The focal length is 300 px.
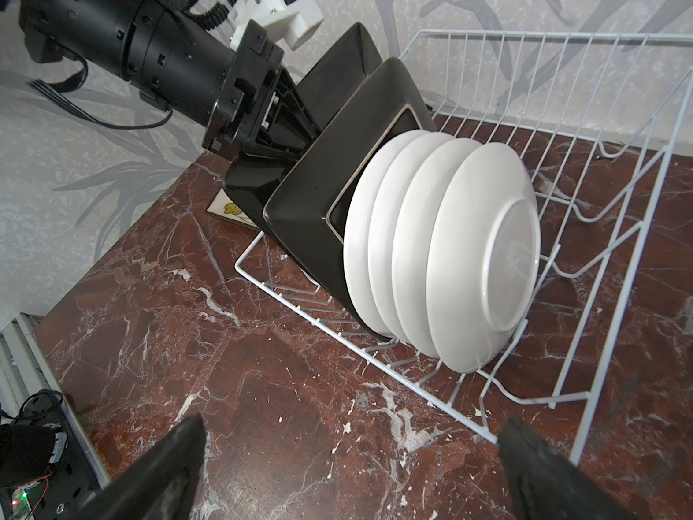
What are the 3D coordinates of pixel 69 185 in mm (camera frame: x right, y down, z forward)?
(-538, -136, 579)

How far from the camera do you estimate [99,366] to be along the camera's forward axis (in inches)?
18.52

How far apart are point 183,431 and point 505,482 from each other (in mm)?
311

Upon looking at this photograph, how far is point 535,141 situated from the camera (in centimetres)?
45.1

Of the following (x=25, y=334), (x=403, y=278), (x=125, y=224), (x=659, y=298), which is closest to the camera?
(x=403, y=278)

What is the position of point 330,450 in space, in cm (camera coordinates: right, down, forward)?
(-1.8, 19.7, 32.8)

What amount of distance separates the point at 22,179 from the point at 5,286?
19.4 cm

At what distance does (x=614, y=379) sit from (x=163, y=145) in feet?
2.831

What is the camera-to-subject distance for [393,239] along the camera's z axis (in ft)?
0.772

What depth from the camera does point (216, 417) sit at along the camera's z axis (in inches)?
14.95

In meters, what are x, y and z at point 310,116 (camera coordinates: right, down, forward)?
(-0.032, -0.119, 0.264)

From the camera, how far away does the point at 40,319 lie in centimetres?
61.2

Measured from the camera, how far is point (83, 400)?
44.8cm

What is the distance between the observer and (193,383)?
16.23 inches

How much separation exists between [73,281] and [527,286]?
839 mm

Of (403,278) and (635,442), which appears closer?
(403,278)

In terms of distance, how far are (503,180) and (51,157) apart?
2.438ft

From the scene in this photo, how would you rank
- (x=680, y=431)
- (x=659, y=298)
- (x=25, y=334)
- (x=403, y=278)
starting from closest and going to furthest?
(x=403, y=278) → (x=680, y=431) → (x=659, y=298) → (x=25, y=334)

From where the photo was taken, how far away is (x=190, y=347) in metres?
0.443

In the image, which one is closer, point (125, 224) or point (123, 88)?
point (123, 88)

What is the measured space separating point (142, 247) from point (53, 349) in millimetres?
211

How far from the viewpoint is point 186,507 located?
8.4 centimetres

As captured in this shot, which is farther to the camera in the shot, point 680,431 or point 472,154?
point 680,431
